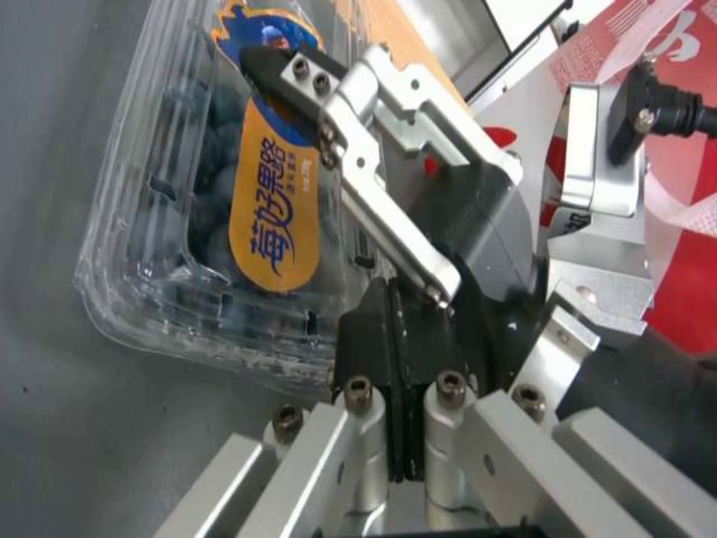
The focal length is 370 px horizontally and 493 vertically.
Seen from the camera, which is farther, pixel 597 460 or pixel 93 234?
pixel 93 234

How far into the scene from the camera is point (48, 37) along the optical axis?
139mm

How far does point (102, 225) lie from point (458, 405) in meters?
0.129

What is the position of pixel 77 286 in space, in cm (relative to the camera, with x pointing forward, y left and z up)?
(11.7, 9.2, -0.3)

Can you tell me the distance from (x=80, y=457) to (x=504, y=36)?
10.773 feet

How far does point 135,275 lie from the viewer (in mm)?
129

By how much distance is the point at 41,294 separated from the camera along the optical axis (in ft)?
0.360

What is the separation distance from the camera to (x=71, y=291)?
0.116 metres

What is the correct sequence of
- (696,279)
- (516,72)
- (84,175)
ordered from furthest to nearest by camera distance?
(516,72) > (696,279) > (84,175)

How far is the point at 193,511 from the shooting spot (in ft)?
0.234

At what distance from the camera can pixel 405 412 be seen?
4.04 inches

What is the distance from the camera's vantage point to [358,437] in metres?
0.091

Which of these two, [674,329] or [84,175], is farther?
[674,329]

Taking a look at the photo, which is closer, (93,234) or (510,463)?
(510,463)

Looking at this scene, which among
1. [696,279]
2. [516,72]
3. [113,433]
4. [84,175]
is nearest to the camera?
[113,433]

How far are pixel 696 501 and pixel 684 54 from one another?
25.9cm

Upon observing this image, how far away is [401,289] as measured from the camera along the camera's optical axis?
134mm

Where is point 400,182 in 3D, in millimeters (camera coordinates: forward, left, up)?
(356, -41, 66)

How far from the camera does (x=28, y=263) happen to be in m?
0.110

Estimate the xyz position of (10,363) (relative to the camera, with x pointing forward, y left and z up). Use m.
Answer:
(0.099, 0.096, -0.019)

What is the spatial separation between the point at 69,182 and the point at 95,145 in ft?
0.057

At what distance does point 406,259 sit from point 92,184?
0.116m

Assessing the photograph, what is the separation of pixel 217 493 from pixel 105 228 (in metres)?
0.095
